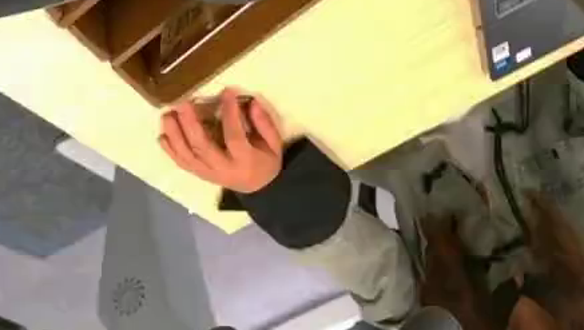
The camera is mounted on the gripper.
Question: How much farther than the point at (517, 26) is the point at (170, 310) from the camera in centimeters? Leave out the unit.
Answer: 75.9

Question: Could you tell me how far apart the point at (504, 237) and the point at (517, 26) really are in centimeters? Leave out the unit.
Answer: 36.4

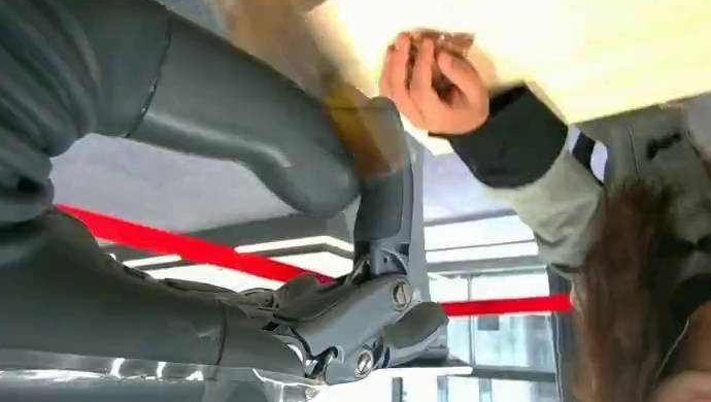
Question: How much farther than the point at (458, 51) is the point at (529, 205) from the camera in centimeters? Leave out the unit.
Answer: 18.7

Question: Could you tell me how far apart the point at (565, 42) and the point at (494, 134) really are in centimeters? Leave out the unit.
Answer: 11.8

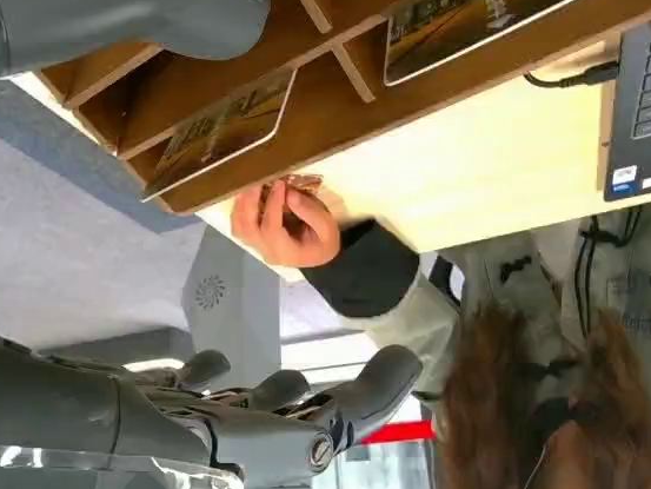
Question: How much farther than the point at (304, 255) is the point at (646, 269) from the camera in centimeters? Leave out the unit.
Answer: 21.5

Question: Could you tell me how far apart the point at (586, 226) and the point at (483, 133) really are in centimeters? Leave out the unit.
Answer: 41.5

